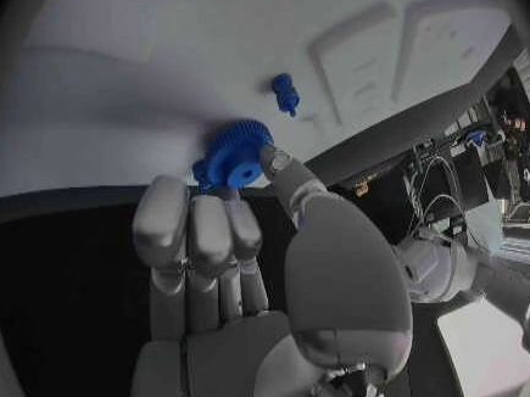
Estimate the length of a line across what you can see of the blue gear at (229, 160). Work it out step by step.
Actual size ≈ 7.2 cm
Edges: (200, 185), (268, 130)
Size in pixels = sqrt((268 - 200)^2 + (185 - 130)^2) = 87 px
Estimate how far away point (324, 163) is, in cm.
31.3
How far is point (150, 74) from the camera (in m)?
0.052
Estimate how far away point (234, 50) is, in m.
0.060
